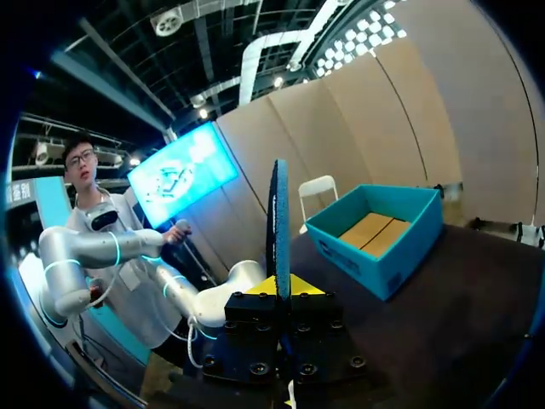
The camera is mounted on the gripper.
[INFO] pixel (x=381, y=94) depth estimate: 1.49 m
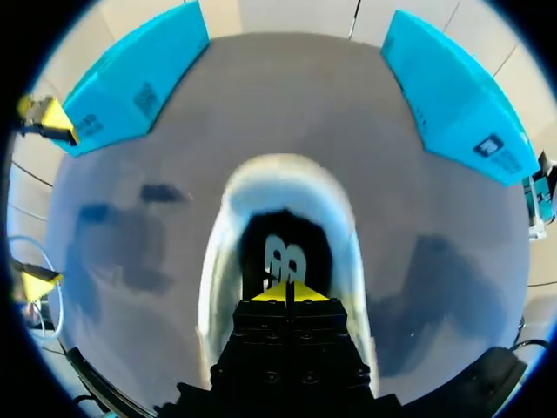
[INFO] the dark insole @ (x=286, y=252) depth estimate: 0.12 m
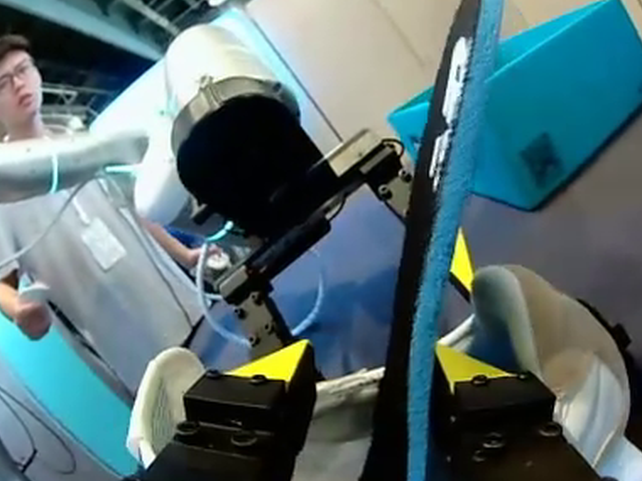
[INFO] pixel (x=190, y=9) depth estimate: 5.31 m
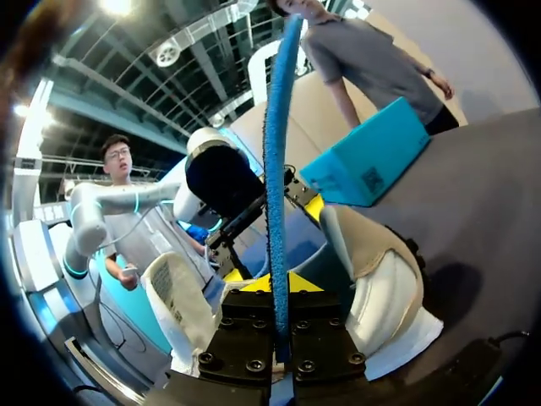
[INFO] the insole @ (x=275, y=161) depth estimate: 0.07 m
